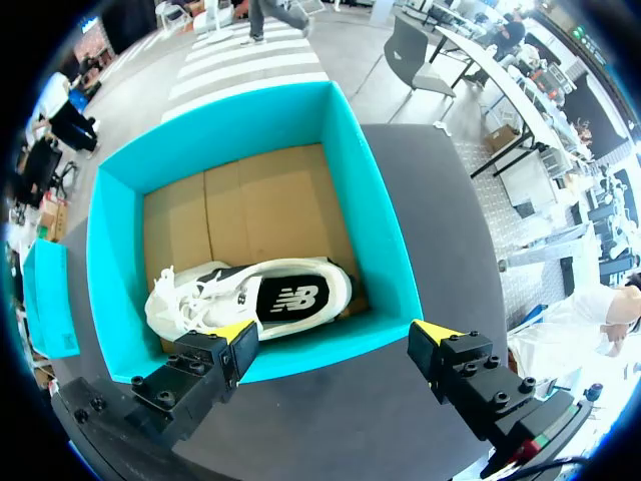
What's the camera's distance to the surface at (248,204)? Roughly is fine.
roughly 30 cm

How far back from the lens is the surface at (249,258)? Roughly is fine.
roughly 29 cm

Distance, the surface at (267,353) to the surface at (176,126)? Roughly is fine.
roughly 30 cm

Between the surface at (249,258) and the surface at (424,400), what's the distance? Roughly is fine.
roughly 39 cm

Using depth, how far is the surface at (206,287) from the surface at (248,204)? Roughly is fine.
roughly 15 cm

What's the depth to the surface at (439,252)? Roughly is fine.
roughly 34 cm

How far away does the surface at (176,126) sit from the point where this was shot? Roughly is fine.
roughly 18 cm

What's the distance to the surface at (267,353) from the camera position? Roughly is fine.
roughly 20 cm

